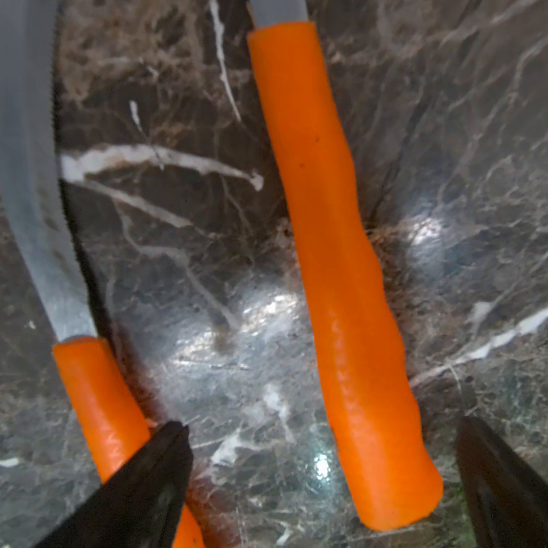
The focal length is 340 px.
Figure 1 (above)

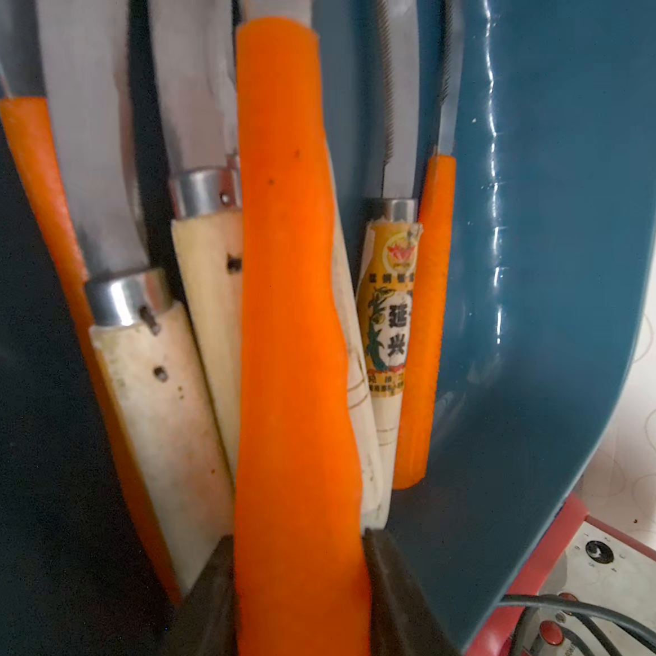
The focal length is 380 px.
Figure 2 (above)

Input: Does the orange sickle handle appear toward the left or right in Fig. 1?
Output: Right.
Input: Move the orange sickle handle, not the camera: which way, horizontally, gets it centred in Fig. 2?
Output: Left.
